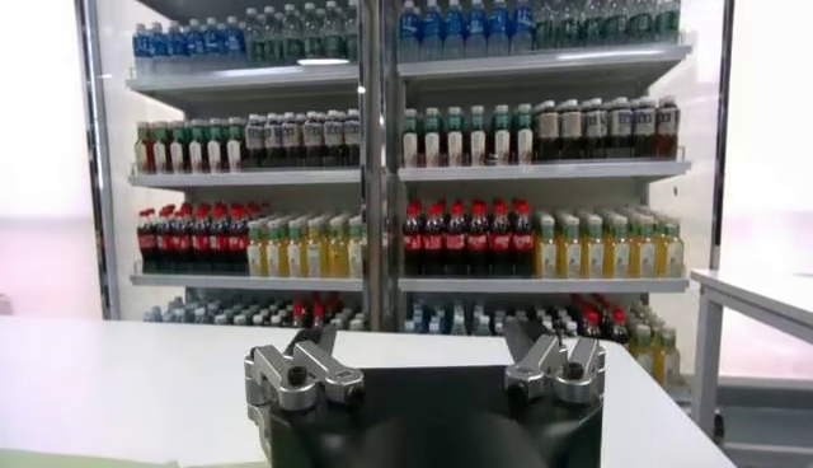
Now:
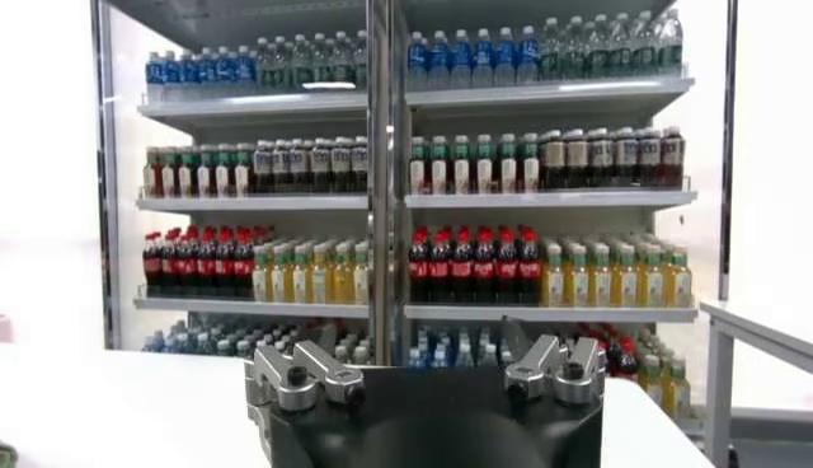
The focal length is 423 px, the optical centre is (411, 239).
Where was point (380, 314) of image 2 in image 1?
[375, 288]
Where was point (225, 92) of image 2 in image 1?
[215, 65]
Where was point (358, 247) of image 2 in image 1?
[352, 221]
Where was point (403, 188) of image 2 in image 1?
[396, 162]
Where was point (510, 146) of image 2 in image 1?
[503, 118]
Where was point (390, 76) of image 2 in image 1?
[382, 47]
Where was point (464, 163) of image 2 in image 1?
[457, 135]
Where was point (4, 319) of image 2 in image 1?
[4, 299]
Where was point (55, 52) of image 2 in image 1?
[39, 26]
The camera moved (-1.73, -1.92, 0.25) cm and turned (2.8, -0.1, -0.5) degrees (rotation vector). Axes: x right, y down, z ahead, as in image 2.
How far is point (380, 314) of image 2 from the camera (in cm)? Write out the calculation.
Same point in image 1: (375, 288)
Lens distortion: small
With the camera's turn undone = (375, 288) rotated by (-2.8, 0.1, 0.5) degrees = (375, 309)
Parallax in x = 375 - 380 = -5 px, too small to triangulate
Estimated depth ~ 129.8 cm
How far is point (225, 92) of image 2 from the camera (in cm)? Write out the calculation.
Same point in image 1: (215, 65)
Lens distortion: small
With the camera's turn undone = (215, 65) rotated by (-2.8, 0.1, 0.5) degrees = (221, 87)
Parallax in y = 87 - 92 = -5 px, too small to triangulate
Estimated depth ~ 149.4 cm
